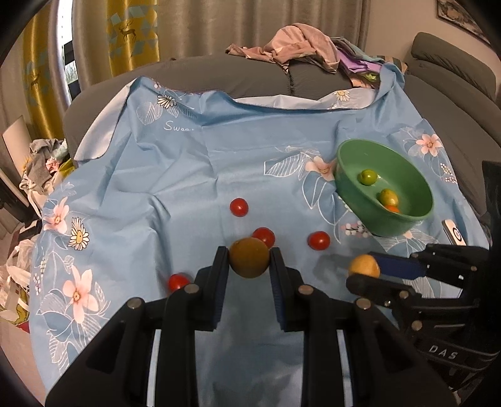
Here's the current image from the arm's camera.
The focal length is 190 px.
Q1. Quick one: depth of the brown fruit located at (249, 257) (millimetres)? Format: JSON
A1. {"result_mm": 107}

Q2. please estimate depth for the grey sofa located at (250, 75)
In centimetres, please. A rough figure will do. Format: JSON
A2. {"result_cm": 50}

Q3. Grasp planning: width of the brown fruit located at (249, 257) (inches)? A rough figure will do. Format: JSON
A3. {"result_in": 1}

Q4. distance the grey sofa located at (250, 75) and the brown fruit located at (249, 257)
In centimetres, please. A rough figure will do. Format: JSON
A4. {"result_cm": 58}

